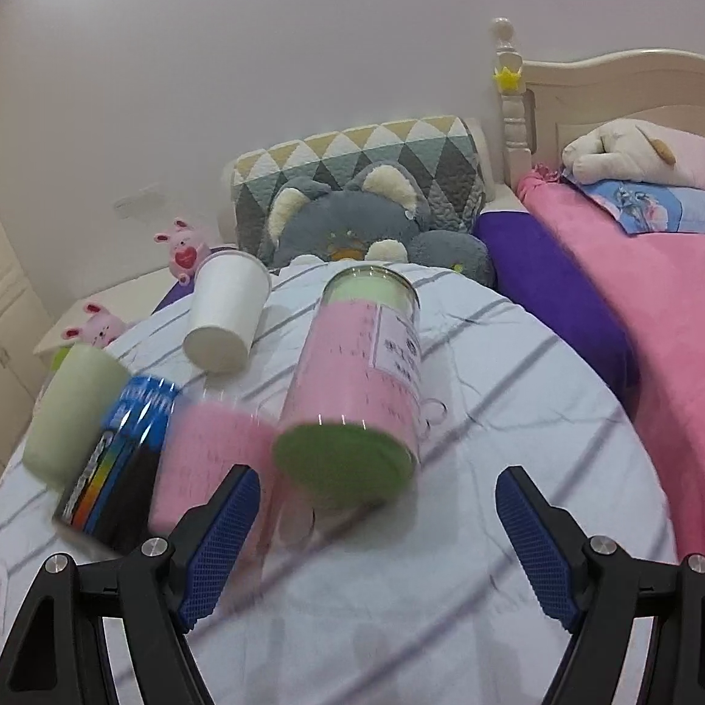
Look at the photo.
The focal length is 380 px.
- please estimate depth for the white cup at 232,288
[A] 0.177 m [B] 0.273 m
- [B]
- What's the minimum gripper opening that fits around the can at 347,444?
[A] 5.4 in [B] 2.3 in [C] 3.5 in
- [B]
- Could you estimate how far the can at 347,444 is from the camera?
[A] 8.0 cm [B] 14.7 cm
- [B]
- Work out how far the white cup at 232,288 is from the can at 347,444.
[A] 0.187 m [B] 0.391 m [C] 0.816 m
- [A]
